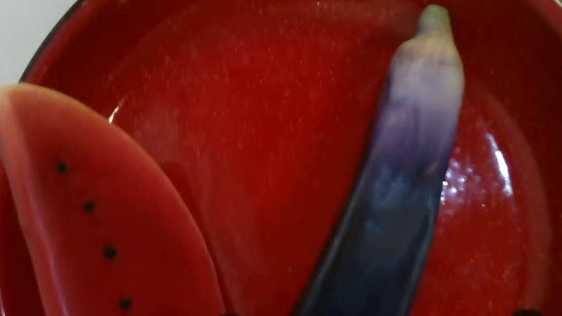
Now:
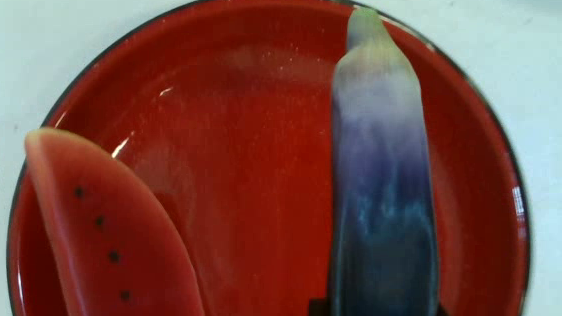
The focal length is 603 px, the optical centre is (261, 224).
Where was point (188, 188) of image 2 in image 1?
[203, 158]
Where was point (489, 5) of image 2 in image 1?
out of view
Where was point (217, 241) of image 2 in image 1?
[240, 224]
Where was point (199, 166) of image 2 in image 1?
[216, 131]
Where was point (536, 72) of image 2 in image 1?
out of view
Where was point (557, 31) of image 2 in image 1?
out of view
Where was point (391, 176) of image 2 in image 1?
moved
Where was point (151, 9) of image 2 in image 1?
out of view
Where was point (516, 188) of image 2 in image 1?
out of view
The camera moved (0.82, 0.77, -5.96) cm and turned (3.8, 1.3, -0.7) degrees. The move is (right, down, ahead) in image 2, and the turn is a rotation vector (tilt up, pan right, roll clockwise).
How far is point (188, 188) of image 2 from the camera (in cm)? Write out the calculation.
In image 1: (203, 158)
Lens distortion: small
With the camera's turn undone = (203, 158) rotated by (-3.8, -1.3, 0.7) degrees = (190, 197)
Disparity in y = 197 − 188 = 9 px, too small to triangulate
Depth ≈ 31.7 cm
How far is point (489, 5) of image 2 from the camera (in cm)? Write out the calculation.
In image 1: out of view, so can't triangulate
Depth ≈ 31.0 cm
